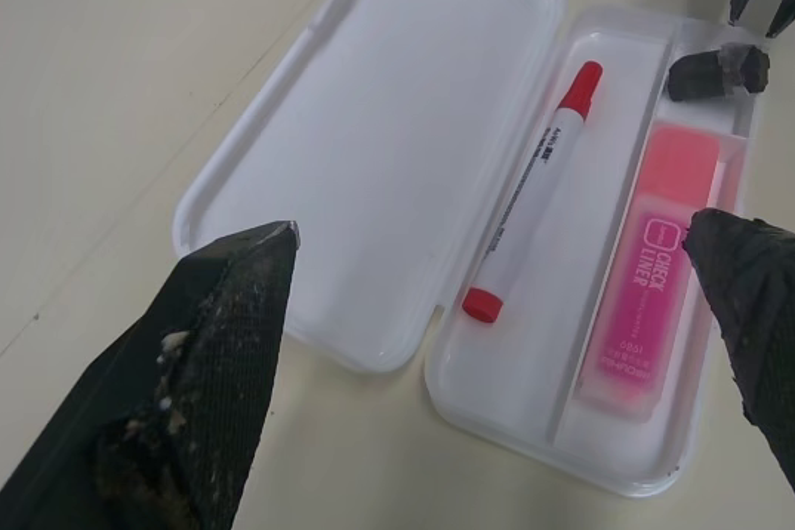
> For the marker at (524, 212) and the pink highlighter, which is farther from the camera?
marker
